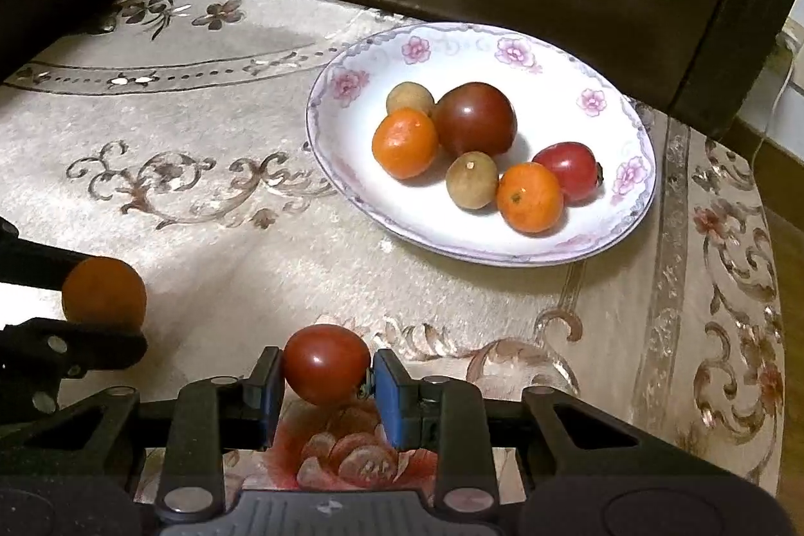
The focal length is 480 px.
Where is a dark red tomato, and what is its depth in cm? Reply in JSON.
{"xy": [323, 358], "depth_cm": 13.7}
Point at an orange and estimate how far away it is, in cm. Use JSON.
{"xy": [530, 201], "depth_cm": 19.3}
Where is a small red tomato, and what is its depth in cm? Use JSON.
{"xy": [574, 164], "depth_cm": 20.2}
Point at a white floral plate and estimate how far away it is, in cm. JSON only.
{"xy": [559, 100], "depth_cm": 25.6}
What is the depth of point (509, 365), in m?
0.18
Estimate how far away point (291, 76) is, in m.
0.30
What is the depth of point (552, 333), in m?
0.19
